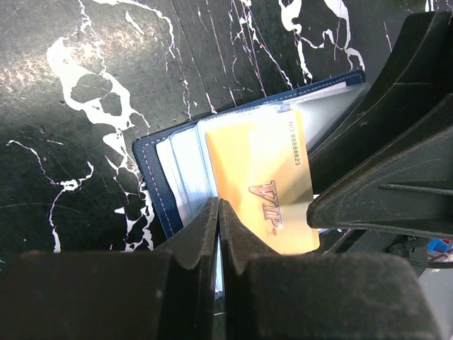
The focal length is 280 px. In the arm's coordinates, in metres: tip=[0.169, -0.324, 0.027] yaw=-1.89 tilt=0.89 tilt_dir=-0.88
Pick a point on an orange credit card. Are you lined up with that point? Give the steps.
Orange credit card: at (262, 184)
Spot straight below the gripper: (205, 201)
Error right in the image ≈ 0.025 m
Error up in the image ≈ 0.011 m
Image right, in the arm's axes = (cos(yaw), sin(yaw)) = (cos(-1.89), sin(-1.89)) = (-0.314, -0.949)
Image up, in the arm's axes = (-sin(yaw), cos(yaw)) = (0.949, -0.314)
Move = error right × image right + error up × image up = 0.025 × (-0.314, -0.949) + 0.011 × (0.949, -0.314) = (0.003, -0.027) m
Goal = tip + move = (0.169, -0.324) + (0.003, -0.027) = (0.172, -0.351) m
Distance to move = √(0.003² + (-0.027)²) = 0.027 m
Lined up (within 0.02 m)? 0.027 ≥ 0.02, so no
